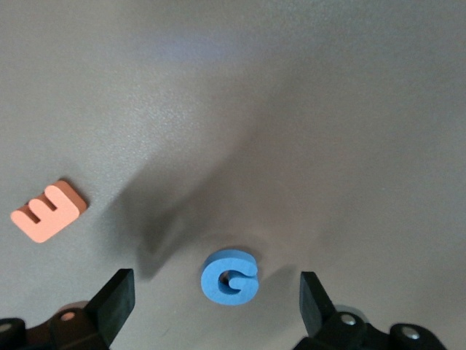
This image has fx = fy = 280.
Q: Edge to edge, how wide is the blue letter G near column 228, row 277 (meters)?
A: 0.030 m.
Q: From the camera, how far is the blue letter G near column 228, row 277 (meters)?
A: 0.156 m.
